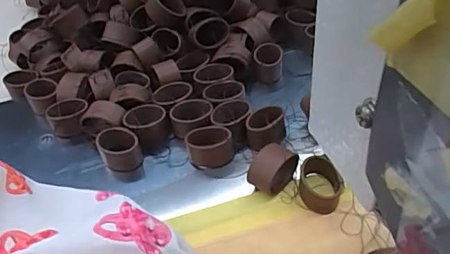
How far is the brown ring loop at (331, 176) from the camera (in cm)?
28.3
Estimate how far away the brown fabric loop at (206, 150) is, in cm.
31.6
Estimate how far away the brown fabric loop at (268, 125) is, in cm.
32.5
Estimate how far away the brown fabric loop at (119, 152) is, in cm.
32.2
